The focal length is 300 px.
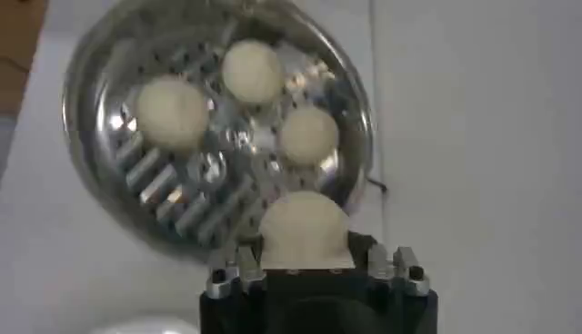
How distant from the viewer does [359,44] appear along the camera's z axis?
0.625m

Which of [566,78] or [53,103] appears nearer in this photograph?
[566,78]

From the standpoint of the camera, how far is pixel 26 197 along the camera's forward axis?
1.279 feet

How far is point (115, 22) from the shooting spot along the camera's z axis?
10.54 inches

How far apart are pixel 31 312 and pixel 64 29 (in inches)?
15.96

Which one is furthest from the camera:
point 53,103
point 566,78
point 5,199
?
point 53,103

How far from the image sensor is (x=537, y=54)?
34.5 cm

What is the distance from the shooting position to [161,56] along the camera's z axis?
345 mm

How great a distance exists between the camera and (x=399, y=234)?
531 mm

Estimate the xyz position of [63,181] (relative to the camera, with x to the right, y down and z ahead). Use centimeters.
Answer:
(-31.7, 1.2, 40.8)

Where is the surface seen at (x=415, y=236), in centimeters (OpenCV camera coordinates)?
(19.9, 10.5, 49.6)

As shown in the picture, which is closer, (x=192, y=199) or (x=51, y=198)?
(x=192, y=199)

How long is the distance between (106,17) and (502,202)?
1.519 feet

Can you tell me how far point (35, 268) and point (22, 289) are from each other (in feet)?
0.087

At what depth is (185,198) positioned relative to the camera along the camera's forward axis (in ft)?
1.040

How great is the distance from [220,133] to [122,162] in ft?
0.346

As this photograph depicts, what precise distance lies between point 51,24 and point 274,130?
0.392m

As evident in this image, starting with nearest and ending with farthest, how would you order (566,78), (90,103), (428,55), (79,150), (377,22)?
(79,150)
(90,103)
(566,78)
(428,55)
(377,22)

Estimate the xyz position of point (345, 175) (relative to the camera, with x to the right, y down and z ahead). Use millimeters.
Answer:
(56, 3, 337)

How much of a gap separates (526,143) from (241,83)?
0.335 metres

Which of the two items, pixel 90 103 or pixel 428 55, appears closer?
pixel 90 103

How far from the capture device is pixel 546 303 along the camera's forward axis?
1.011 feet

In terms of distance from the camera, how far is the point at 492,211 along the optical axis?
0.372 m
